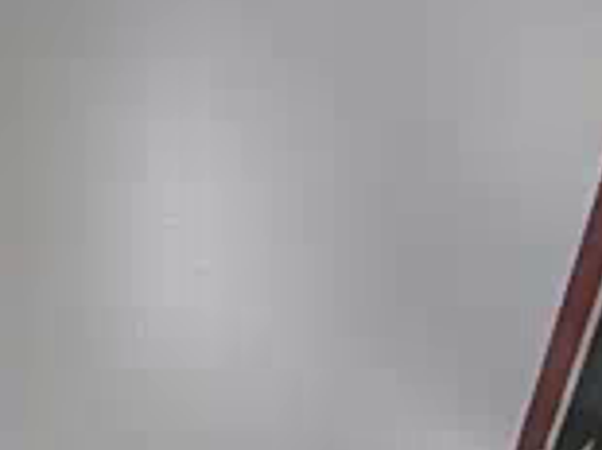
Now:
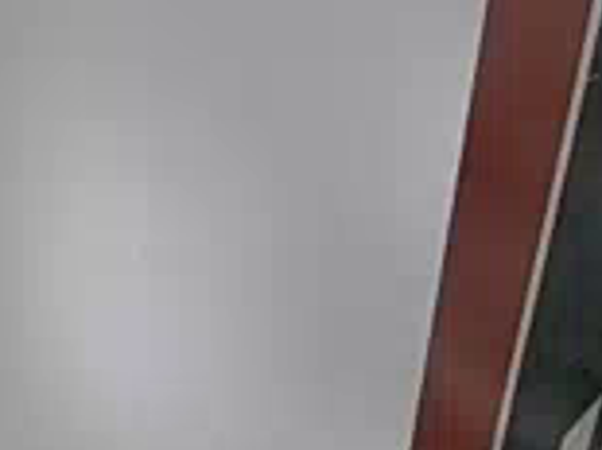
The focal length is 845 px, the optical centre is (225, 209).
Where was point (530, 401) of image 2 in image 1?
[600, 368]
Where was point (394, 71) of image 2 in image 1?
[564, 32]
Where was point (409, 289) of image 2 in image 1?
[541, 285]
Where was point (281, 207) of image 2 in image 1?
[417, 195]
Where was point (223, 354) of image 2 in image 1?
[332, 365]
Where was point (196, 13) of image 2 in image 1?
out of view
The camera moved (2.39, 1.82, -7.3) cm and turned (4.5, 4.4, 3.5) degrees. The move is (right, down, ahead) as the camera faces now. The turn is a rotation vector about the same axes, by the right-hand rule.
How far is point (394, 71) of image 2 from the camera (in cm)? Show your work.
Match in image 1: (564, 32)
Lens distortion: small
Without the rotation = (564, 32) rotated by (-4.5, -4.4, -3.5) degrees = (478, 87)
Disparity in x = 478 - 394 = 84 px
Pixels from centre = 478 - 225 = 253 px
Depth = (focal length * move right - pixels from centre * move ahead) / disparity = (845 * 2.39 - 253 * (-7.3)) / 84 = (2019.55 - (-1846.9)) / 84 = 3866.45 / 84 = 46.0 cm
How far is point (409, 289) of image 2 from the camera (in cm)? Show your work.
Match in image 1: (541, 285)
Lens distortion: small
Without the rotation = (541, 285) rotated by (-4.5, -4.4, -3.5) degrees = (477, 332)
Disparity in x = 477 - 409 = 68 px
Pixels from centre = 477 - 225 = 252 px
Depth = (focal length * move right - pixels from centre * move ahead) / disparity = (845 * 2.39 - 252 * (-7.3)) / 68 = (2019.55 - (-1839.6)) / 68 = 3859.15 / 68 = 56.8 cm
